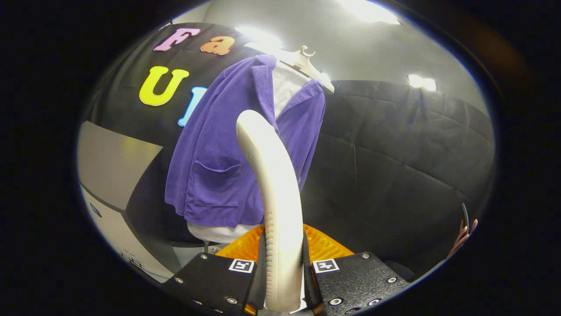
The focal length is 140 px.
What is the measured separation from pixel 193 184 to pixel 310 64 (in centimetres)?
53.3

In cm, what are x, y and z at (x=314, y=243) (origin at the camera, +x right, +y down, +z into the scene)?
(2.2, 7.0, 9.3)

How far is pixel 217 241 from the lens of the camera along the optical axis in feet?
1.170

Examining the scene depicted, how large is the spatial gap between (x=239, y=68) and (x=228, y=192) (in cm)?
36.4

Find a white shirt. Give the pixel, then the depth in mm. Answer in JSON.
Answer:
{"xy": [285, 85], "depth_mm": 344}

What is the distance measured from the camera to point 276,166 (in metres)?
0.120

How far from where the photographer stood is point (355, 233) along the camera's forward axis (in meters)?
0.575

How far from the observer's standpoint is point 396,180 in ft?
1.649

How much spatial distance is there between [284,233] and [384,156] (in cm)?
68.5

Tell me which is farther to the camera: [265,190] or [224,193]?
[224,193]

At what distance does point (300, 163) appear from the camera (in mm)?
423

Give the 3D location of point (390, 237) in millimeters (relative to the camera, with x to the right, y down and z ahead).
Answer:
(486, 389, 434)

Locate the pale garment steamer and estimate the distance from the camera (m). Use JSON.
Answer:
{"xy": [274, 184], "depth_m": 0.114}

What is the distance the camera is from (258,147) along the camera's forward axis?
0.409ft

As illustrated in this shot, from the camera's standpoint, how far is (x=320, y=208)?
0.776 m

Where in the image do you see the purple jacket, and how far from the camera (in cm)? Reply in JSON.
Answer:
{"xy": [219, 166], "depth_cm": 32.0}

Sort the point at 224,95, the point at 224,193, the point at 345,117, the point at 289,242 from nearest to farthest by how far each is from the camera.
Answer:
the point at 289,242 < the point at 224,95 < the point at 224,193 < the point at 345,117

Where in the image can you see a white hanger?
(307, 63)

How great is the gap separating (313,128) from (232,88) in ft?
0.851

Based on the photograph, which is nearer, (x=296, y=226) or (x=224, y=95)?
(x=296, y=226)

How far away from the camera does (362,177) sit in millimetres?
639
